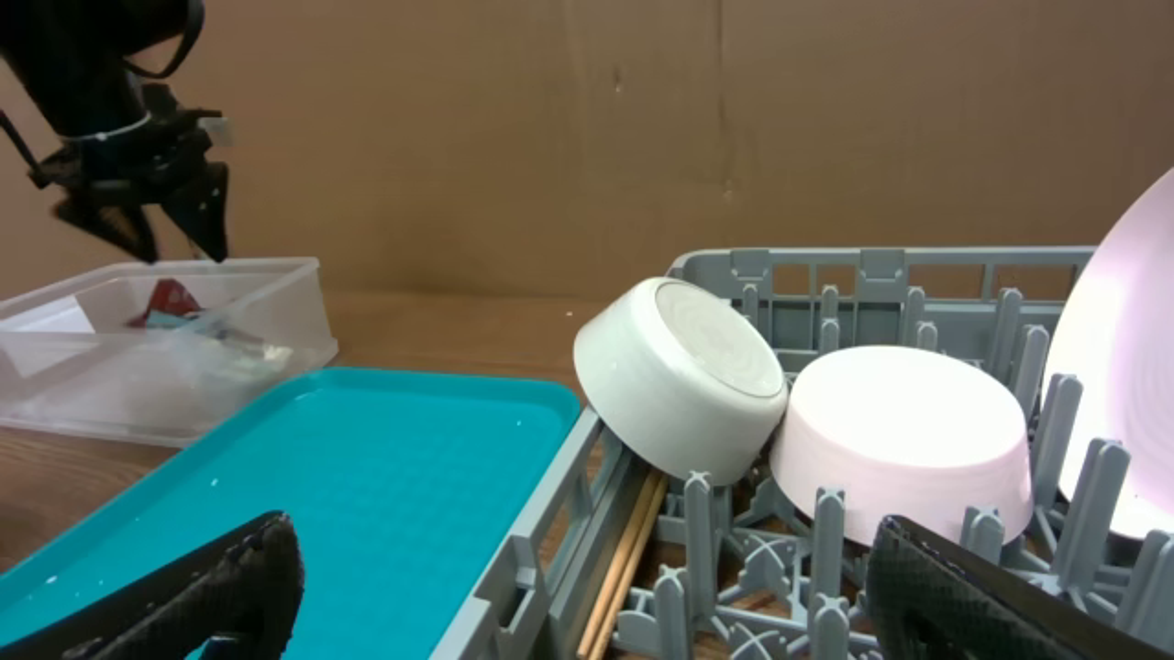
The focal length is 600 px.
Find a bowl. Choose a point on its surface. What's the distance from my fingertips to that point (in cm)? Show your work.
Where the fingertips would meet: pixel (580, 546), depth ≈ 9.5 cm
Bowl: pixel (679, 369), depth ≈ 26.7 cm
Forward = object depth − fingertip depth = 26.7 − 9.5 = 17.2 cm
Right of the fingertips ≈ 4.4 cm
Down from the fingertips ≈ -1.6 cm
Total distance = √(forward² + right² + down²) = √(17.2² + 4.4² + (-1.6)²) = 17.8 cm
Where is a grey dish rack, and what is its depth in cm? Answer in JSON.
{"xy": [520, 620], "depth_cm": 20.9}
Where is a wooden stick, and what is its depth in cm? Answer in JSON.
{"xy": [630, 534], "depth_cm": 30.3}
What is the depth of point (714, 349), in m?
0.286
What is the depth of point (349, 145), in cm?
74.0
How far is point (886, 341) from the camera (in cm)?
44.6
